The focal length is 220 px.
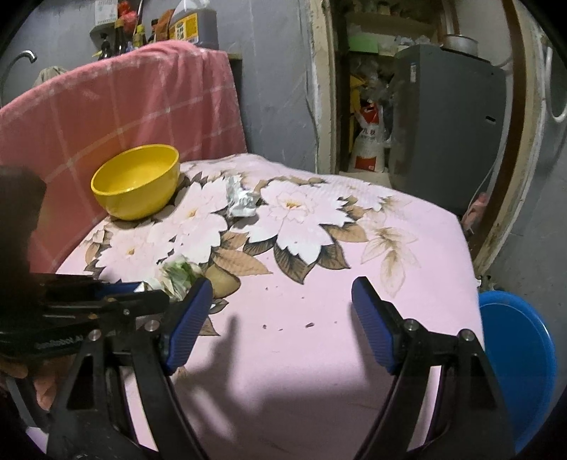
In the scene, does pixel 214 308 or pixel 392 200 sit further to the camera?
pixel 392 200

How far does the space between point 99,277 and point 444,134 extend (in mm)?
1131

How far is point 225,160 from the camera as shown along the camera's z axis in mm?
352

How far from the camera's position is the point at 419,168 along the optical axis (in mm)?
830

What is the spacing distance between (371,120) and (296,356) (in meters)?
1.473

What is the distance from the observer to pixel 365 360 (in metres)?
0.101

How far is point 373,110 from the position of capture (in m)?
1.193

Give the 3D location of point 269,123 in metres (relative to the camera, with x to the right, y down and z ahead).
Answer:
(-0.031, -0.301, 0.598)

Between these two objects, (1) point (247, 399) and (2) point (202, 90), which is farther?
(2) point (202, 90)

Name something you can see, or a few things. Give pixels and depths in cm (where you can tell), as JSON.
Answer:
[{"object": "pink checked cloth", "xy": [124, 105], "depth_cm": 24.0}, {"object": "open doorway", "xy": [354, 105], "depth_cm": 122.3}, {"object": "grey cabinet", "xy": [442, 124], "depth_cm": 65.5}, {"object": "blue basin", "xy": [521, 354]}, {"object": "pink floral cloth", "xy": [319, 354], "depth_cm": 11.2}]

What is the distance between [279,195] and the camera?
8.77 inches

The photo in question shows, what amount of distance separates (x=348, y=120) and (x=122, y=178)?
1363mm

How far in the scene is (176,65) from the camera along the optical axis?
0.292 m

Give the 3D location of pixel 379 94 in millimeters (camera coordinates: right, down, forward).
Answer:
(665, -870, 1149)

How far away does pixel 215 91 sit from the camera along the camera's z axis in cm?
41.4

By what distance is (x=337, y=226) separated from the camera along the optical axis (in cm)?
18.1

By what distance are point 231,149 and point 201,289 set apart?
49.8cm

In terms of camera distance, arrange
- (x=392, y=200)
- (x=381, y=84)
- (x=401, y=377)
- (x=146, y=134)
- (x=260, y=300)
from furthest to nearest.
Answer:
(x=381, y=84)
(x=146, y=134)
(x=392, y=200)
(x=260, y=300)
(x=401, y=377)
